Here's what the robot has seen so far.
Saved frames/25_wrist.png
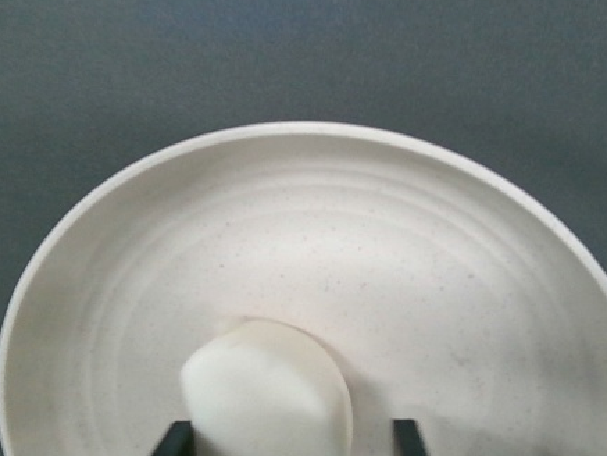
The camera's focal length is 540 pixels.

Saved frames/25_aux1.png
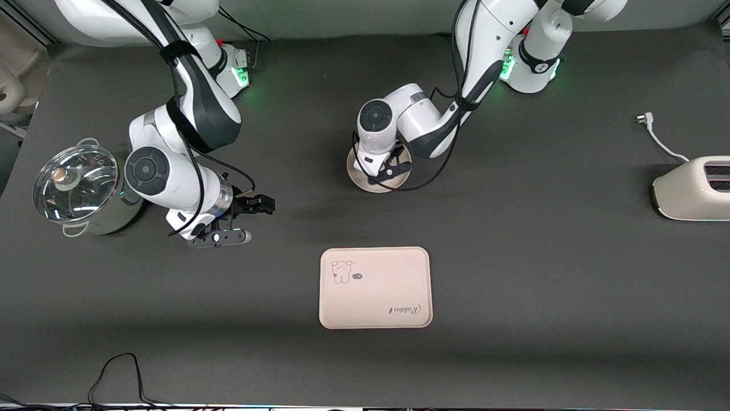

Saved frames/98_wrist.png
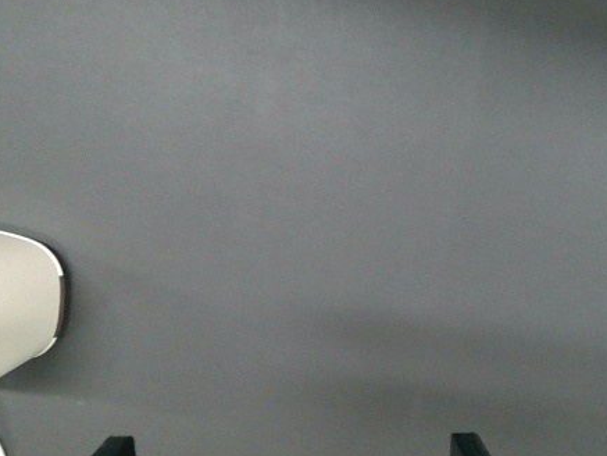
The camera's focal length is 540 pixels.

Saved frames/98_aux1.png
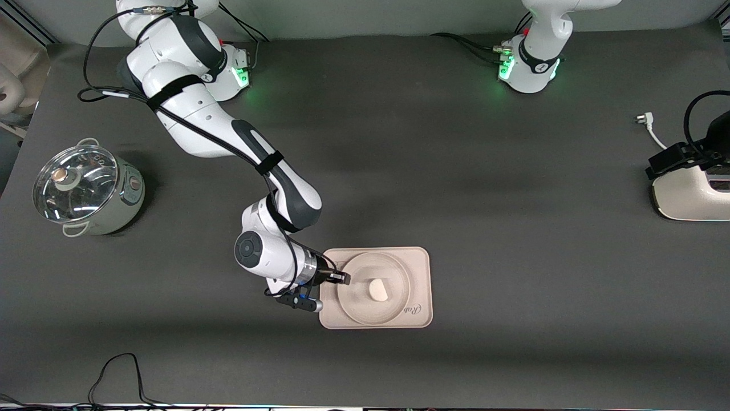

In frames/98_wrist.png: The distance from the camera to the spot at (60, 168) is 588 mm.
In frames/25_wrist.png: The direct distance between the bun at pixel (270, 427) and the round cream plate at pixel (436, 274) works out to 68 mm.
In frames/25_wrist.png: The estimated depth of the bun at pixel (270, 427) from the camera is 144 mm.
